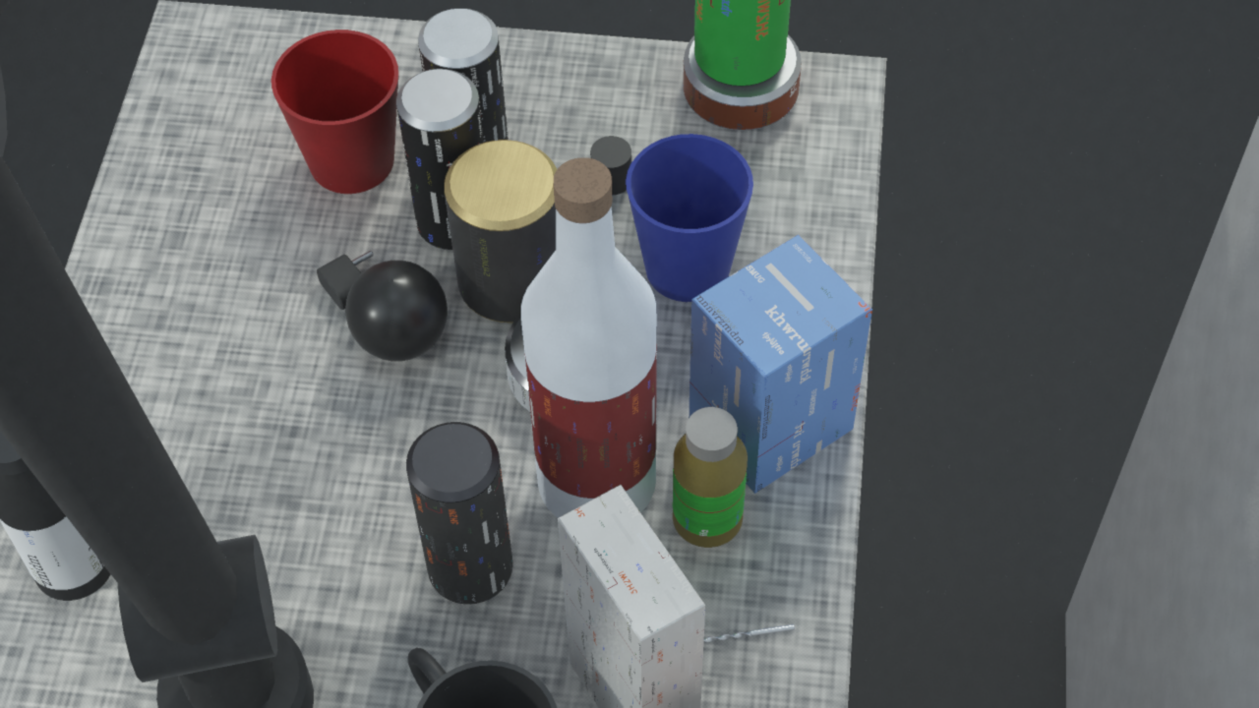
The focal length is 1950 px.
depth of the can at (501, 223) (m): 1.23
camera depth of the box at (780, 357) (m): 1.13
camera-to-ball at (396, 310) distance (m): 1.25
distance from camera to the point at (916, 446) (m): 2.28
